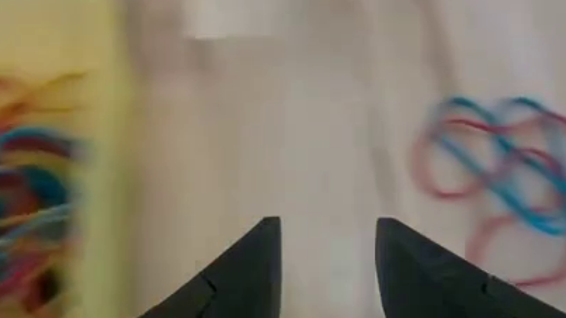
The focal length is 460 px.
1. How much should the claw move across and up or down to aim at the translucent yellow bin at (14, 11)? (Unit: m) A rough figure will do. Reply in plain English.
Jog 0.12 meters left and 0.05 meters up.
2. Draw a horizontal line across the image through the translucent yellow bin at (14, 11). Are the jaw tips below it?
Yes.
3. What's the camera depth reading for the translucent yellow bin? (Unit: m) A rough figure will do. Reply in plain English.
Looks like 0.18 meters.
